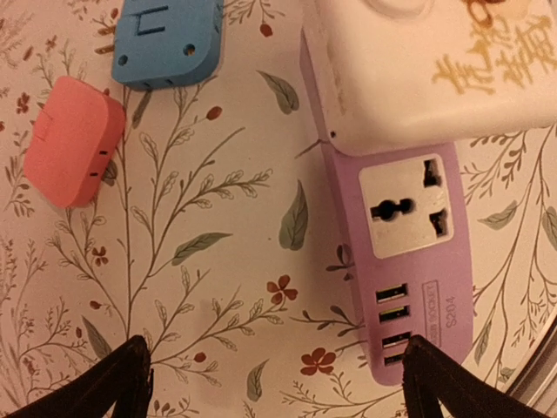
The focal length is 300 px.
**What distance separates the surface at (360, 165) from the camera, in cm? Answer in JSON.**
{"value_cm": 10.1}

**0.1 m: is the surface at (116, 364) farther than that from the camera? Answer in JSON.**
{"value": false}

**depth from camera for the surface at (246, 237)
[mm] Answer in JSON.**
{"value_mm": 139}

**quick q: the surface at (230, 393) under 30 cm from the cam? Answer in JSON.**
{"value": true}

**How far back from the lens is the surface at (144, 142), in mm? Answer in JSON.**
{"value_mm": 140}

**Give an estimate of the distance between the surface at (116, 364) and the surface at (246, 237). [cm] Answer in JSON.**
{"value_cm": 8.2}

